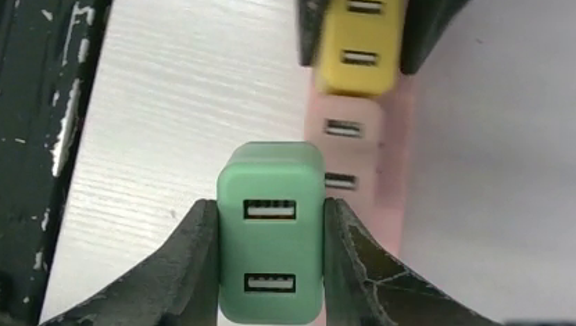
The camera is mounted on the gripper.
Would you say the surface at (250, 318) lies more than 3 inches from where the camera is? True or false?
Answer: True
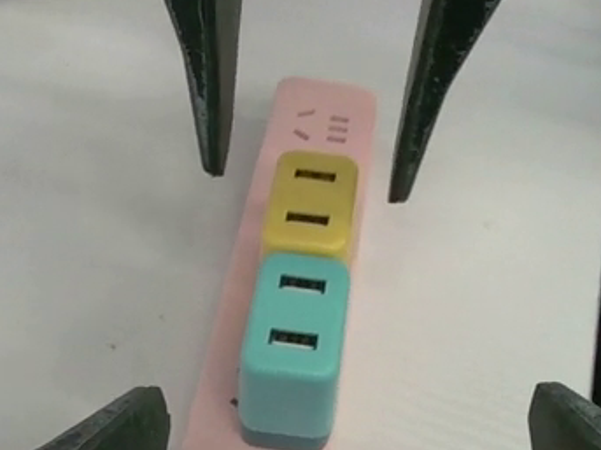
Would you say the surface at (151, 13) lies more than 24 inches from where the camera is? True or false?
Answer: False
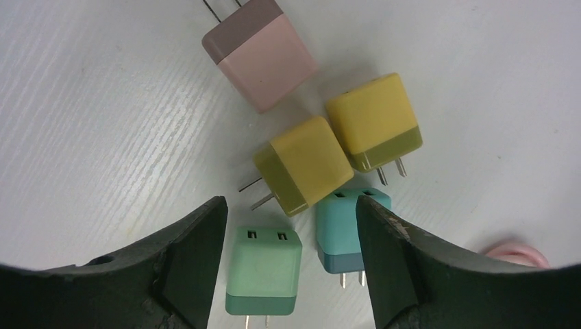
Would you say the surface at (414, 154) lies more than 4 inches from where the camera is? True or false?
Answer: True
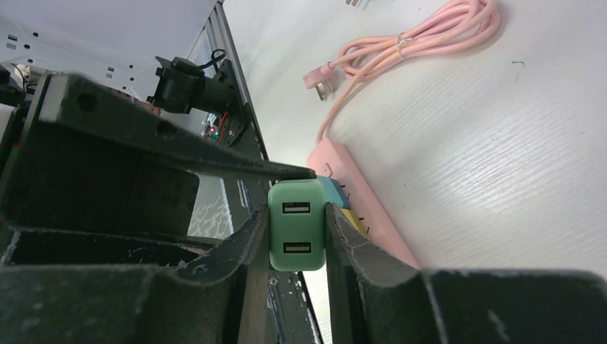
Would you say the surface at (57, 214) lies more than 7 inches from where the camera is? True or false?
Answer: False
